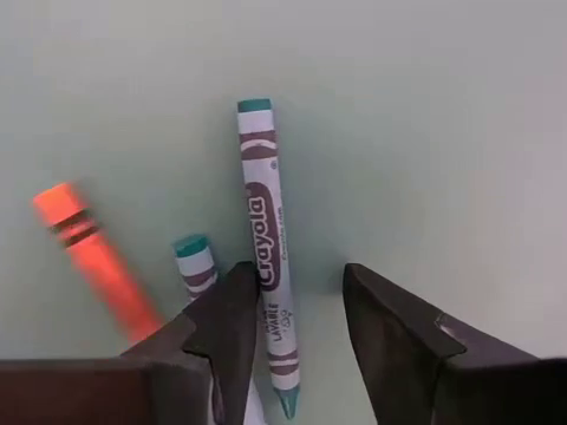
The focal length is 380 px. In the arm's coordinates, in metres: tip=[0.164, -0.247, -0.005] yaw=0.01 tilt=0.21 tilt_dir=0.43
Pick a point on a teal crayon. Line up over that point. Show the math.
Teal crayon: pixel (271, 253)
Where the gripper would land: (297, 281)
Error right in the image: about -0.011 m
Error up in the image: about 0.013 m
Image right, in the arm's axes = (cos(yaw), sin(yaw)) = (cos(0.01), sin(0.01)) = (1.000, 0.010)
Image up, in the arm's axes = (-sin(yaw), cos(yaw)) = (-0.010, 1.000)
Move = error right * image right + error up * image up = -0.011 * (1.000, 0.010) + 0.013 * (-0.010, 1.000) = (-0.011, 0.013) m
Goal = tip + move = (0.164, -0.247) + (-0.011, 0.013) = (0.153, -0.234) m
Distance to move = sqrt((-0.011)^2 + 0.013^2) = 0.017 m
Lined up before moving (within 0.02 m)? 0.017 < 0.02, so yes
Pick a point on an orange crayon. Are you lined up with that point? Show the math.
Orange crayon: pixel (96, 259)
Where the gripper would land: (297, 281)
Error right in the image: about -0.056 m
Error up in the image: about 0.009 m
Image right, in the arm's axes = (cos(yaw), sin(yaw)) = (cos(0.01), sin(0.01)) = (1.000, 0.010)
Image up, in the arm's axes = (-sin(yaw), cos(yaw)) = (-0.010, 1.000)
Move = error right * image right + error up * image up = -0.056 * (1.000, 0.010) + 0.009 * (-0.010, 1.000) = (-0.056, 0.008) m
Goal = tip + move = (0.164, -0.247) + (-0.056, 0.008) = (0.108, -0.239) m
Distance to move = sqrt((-0.056)^2 + 0.008^2) = 0.057 m
Lined up (within 0.02 m)? 0.057 >= 0.02, so no
